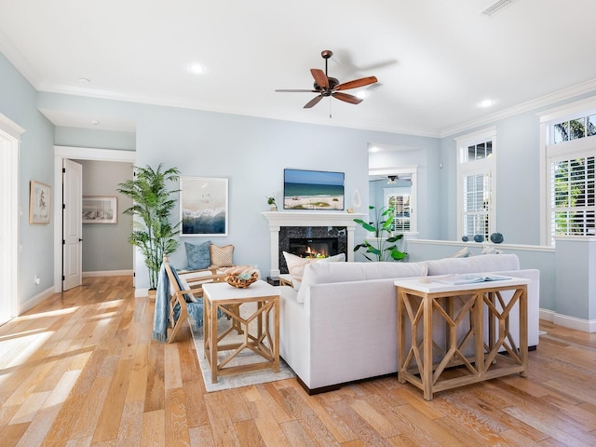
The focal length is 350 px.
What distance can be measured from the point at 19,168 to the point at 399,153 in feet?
22.7

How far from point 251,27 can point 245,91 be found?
1727 millimetres

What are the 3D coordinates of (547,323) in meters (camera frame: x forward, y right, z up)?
(4.21, 3.01, -1.21)

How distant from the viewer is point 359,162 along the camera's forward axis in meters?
7.04

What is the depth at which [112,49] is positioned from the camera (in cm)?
417

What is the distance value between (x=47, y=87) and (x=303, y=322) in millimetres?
5283

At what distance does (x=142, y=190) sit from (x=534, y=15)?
5314mm

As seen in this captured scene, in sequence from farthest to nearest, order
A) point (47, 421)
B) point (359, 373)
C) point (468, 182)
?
1. point (468, 182)
2. point (359, 373)
3. point (47, 421)

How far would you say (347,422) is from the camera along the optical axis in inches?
80.9

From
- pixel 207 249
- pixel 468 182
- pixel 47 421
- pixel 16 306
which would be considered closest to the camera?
pixel 47 421

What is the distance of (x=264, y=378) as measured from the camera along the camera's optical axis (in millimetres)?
2637

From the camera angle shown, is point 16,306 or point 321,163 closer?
point 16,306

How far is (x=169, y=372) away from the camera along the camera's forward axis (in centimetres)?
275

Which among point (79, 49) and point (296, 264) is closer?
point (296, 264)

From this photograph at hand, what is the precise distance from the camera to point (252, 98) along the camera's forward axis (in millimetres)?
5691

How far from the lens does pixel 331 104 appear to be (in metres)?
6.01

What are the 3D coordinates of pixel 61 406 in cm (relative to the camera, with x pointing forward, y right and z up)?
(223, -151, -117)

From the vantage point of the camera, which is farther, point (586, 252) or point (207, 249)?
point (207, 249)

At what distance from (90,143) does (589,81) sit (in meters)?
7.88

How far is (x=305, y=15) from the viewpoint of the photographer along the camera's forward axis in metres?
3.47

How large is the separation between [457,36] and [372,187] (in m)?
7.81

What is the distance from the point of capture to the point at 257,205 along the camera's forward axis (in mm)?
6242

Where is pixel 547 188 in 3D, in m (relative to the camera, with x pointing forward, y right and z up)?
(5.51, 3.94, 0.55)
